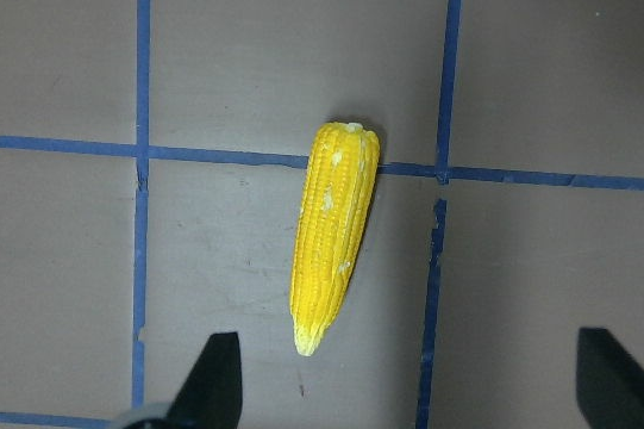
- the corn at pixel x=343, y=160 side-to-side offset from the jaws: Left 2.7 centimetres
- required vertical fingertip shift to the corn, wrist frame: Up 2.0 centimetres
- fingertips to the corn along approach axis: 23.6 centimetres
